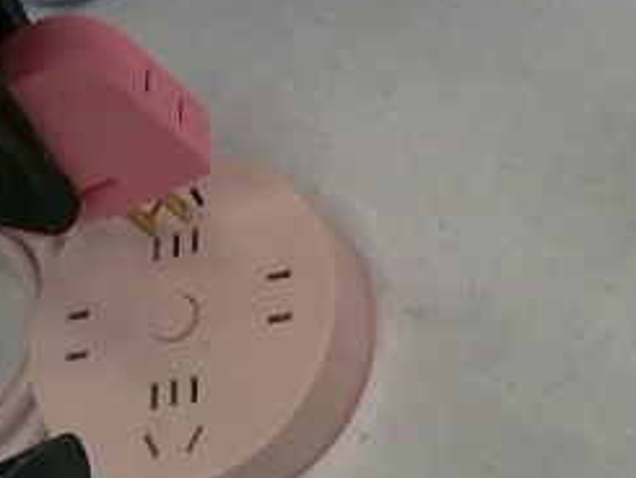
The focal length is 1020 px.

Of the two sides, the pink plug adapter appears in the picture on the left.
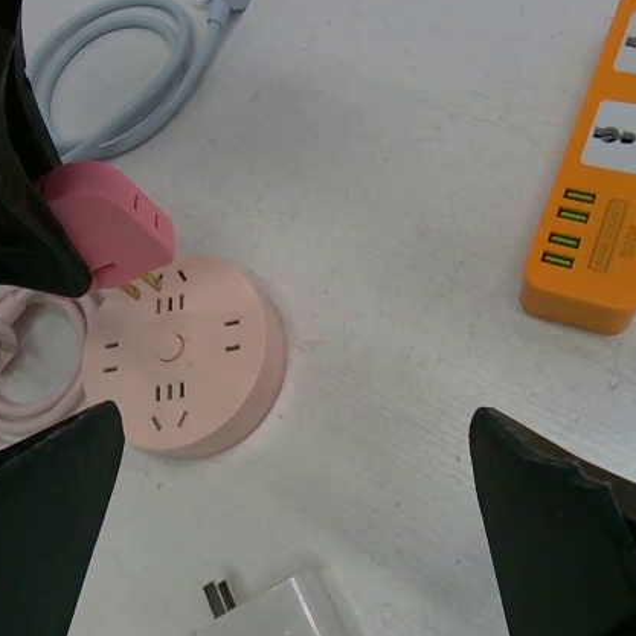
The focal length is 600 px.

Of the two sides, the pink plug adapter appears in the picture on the left.
